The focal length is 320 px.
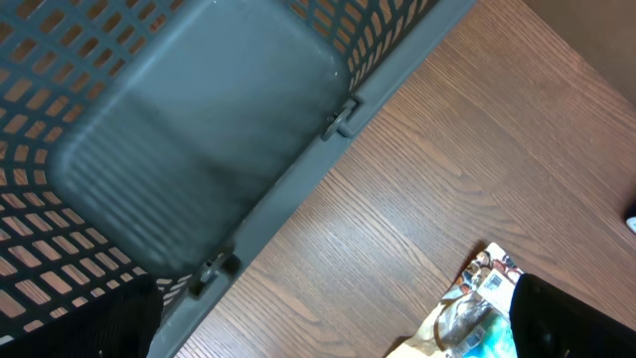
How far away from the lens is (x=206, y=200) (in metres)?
0.397

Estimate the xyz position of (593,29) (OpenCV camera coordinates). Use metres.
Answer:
(0.383, -0.211, 0.447)

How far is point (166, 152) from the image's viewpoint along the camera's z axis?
1.291 ft

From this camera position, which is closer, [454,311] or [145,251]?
[145,251]

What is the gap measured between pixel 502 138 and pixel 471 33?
162mm

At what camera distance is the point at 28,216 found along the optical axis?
319 millimetres

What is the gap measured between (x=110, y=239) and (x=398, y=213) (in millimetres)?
367

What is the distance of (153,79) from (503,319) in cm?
43.0

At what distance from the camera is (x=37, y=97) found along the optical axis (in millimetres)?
301

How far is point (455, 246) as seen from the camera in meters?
0.454

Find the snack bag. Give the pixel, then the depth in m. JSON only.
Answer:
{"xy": [467, 313], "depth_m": 0.439}

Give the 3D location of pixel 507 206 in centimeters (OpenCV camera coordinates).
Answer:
(27.1, 3.8, 46.3)

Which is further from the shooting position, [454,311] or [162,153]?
[454,311]

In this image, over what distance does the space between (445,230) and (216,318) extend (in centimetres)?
33.5

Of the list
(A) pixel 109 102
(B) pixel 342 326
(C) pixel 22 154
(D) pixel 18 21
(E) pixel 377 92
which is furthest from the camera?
(B) pixel 342 326

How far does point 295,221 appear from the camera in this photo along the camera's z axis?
0.439 m

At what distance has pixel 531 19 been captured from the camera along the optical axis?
1.579 feet

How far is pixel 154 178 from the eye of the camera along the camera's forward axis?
1.285 ft
